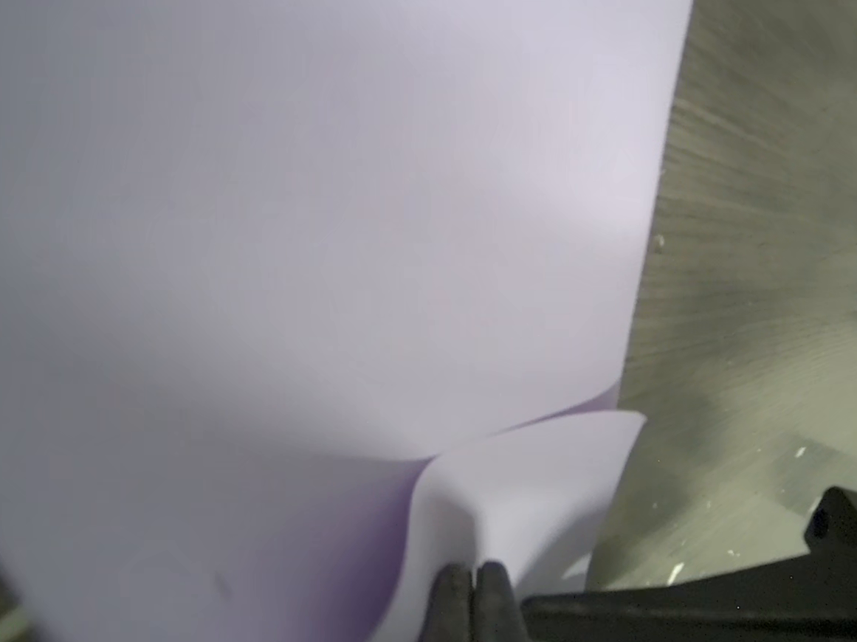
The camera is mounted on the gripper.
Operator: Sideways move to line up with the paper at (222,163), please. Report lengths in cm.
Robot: Left: 2.5 centimeters.
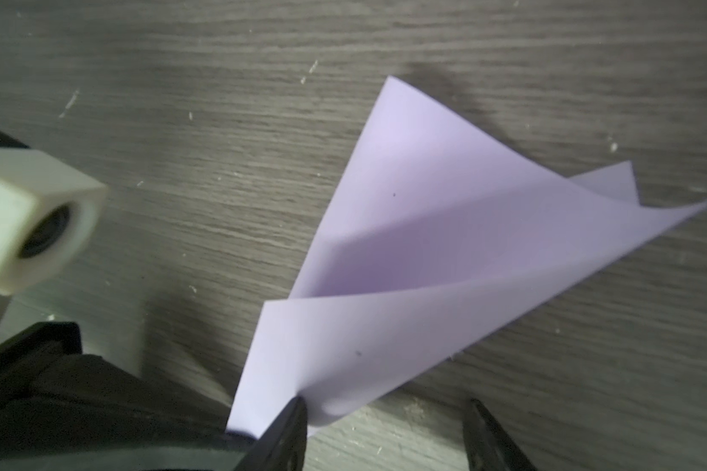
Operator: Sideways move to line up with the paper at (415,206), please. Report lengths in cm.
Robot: Right: 1.1 centimeters.
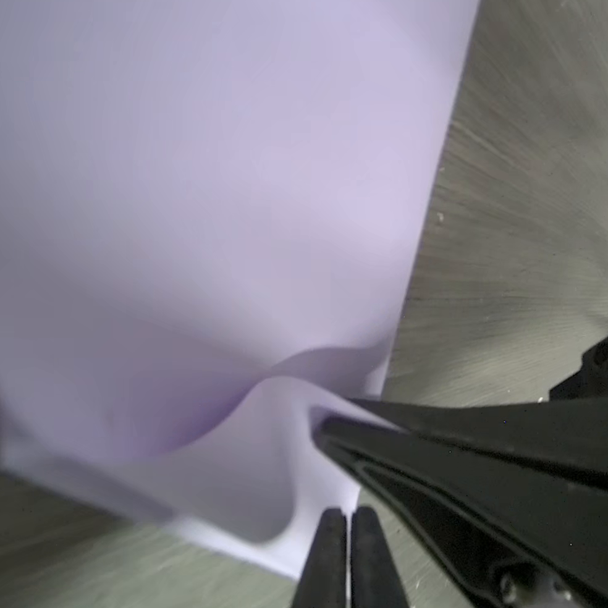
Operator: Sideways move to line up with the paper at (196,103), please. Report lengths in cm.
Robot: Left: 2.3 centimeters.
